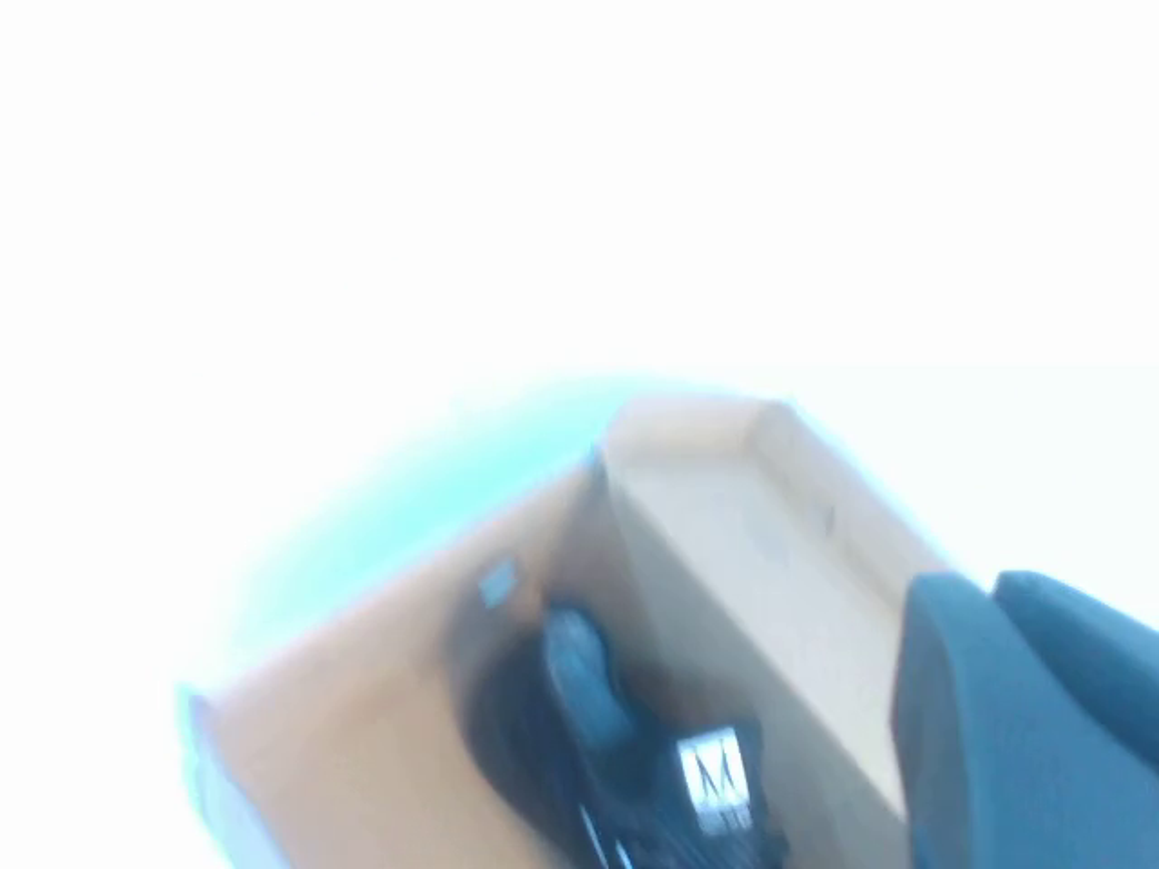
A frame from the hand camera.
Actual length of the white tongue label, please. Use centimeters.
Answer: about 4.3 centimeters
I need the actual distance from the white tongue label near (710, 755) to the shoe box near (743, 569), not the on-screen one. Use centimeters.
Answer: about 9.5 centimeters
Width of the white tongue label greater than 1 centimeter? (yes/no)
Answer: yes
